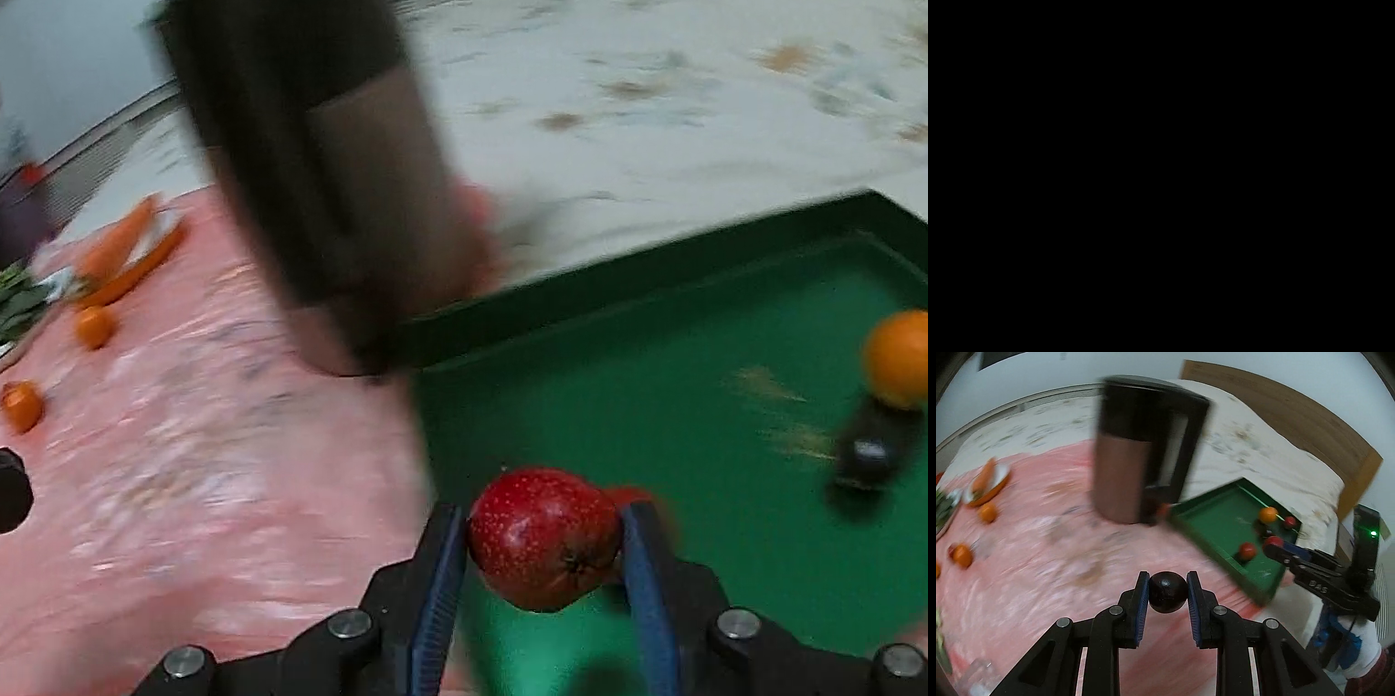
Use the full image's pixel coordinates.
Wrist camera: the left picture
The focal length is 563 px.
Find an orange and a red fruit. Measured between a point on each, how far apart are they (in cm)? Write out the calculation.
Orange: pixel (917, 357), depth ≈ 18.7 cm
Red fruit: pixel (541, 544), depth ≈ 10.9 cm
Offset across the image ≈ 15.4 cm
Depth offset = 18.7 - 10.9 = 7.8 cm
Distance = √(offset across the image² + depth offset²) = √(15.4² + 7.8²) = 17.3 cm
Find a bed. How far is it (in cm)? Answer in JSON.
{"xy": [833, 61], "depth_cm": 47.3}
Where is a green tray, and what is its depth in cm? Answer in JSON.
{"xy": [650, 398], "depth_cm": 24.8}
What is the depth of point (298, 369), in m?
0.323
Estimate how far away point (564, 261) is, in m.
0.333
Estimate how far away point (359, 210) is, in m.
0.257
